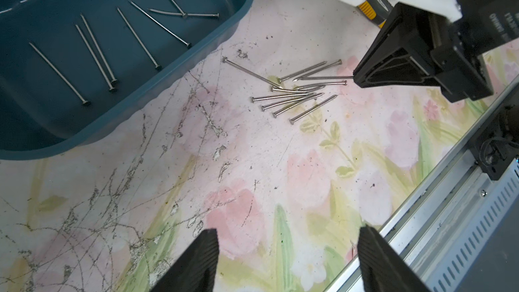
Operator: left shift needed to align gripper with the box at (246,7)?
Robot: yes
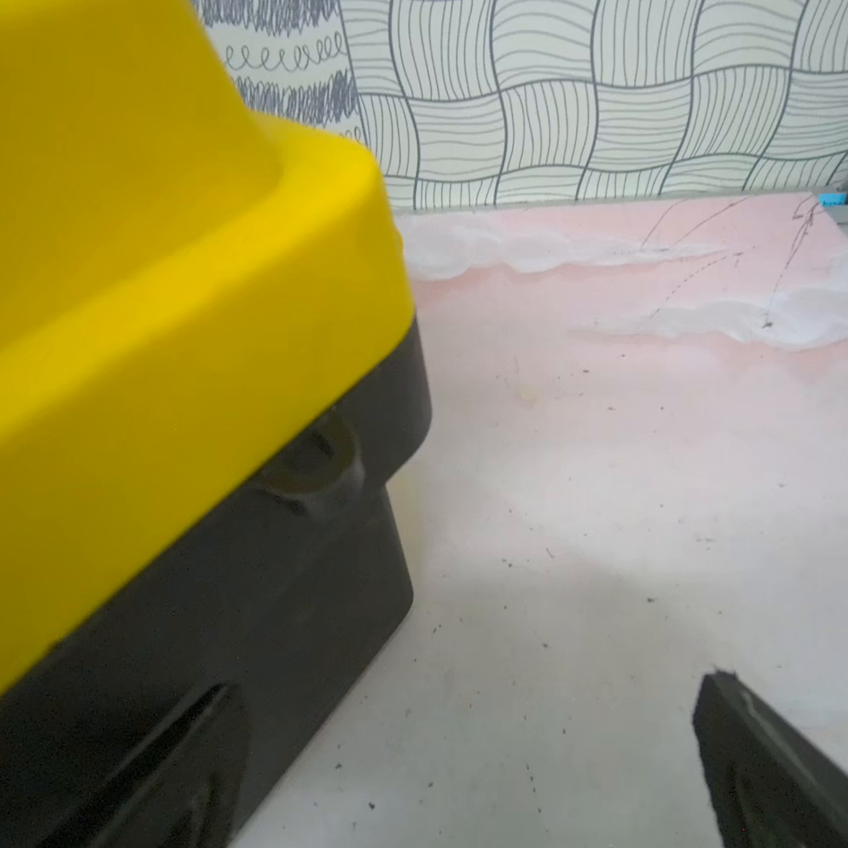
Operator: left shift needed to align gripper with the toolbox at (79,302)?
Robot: yes
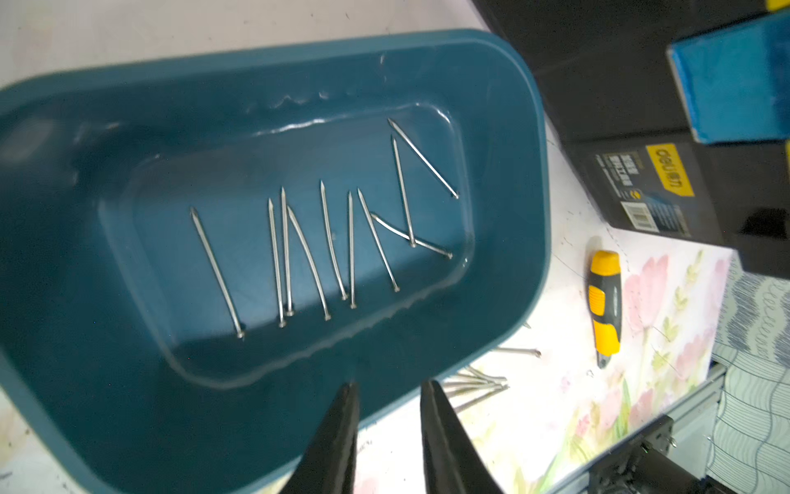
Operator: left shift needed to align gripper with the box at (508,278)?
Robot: no
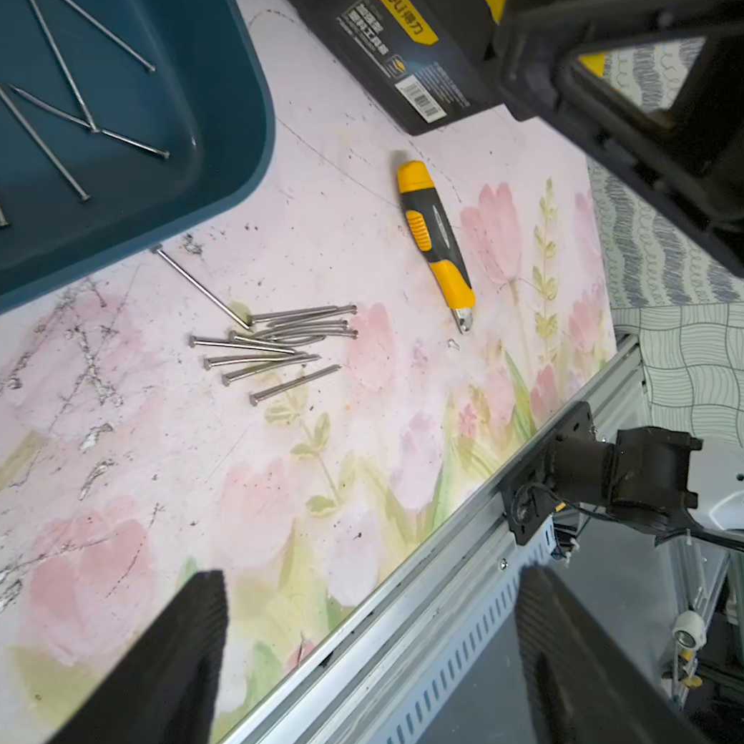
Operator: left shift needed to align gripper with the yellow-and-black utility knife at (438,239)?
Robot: no
